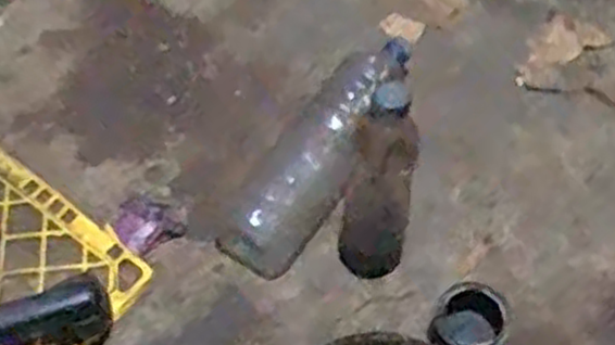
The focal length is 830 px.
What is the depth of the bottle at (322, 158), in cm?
90.8
